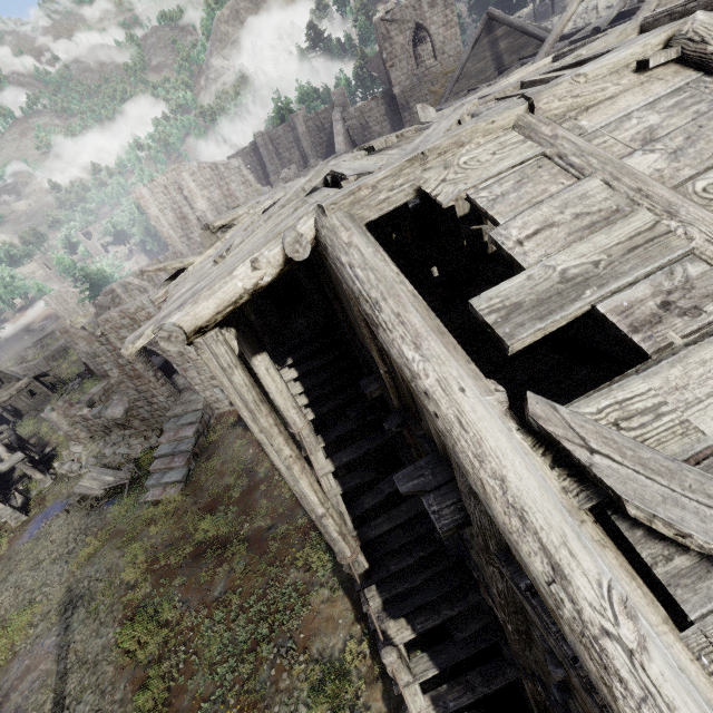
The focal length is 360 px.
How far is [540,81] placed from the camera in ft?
18.4

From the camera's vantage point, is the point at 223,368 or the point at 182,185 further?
the point at 182,185

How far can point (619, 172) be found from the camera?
338 cm

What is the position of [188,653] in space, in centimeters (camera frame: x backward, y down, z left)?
(-1064, 886, 500)

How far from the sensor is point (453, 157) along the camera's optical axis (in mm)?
4098

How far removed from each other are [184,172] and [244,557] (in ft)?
107

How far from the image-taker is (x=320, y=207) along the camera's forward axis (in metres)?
4.15

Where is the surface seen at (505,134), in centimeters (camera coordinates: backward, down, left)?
(-410, -256, -171)

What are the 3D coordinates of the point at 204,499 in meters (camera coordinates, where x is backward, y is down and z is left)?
(-16.53, 6.64, 7.05)

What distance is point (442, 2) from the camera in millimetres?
27234

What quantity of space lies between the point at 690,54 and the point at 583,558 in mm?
5498

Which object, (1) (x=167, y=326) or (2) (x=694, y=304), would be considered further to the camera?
(1) (x=167, y=326)

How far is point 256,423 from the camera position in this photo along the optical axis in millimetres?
5152

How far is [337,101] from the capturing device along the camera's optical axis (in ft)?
115

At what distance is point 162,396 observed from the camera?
20.5m

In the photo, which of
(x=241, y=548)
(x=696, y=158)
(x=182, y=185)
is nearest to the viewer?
(x=696, y=158)

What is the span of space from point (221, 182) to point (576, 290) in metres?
36.1

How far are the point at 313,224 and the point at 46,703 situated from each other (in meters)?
16.9

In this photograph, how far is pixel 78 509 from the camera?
19141 millimetres

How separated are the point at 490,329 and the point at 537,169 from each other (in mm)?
2010

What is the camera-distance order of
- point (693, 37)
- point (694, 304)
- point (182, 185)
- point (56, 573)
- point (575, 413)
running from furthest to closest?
point (182, 185), point (56, 573), point (693, 37), point (694, 304), point (575, 413)

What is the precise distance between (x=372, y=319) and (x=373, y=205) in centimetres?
153
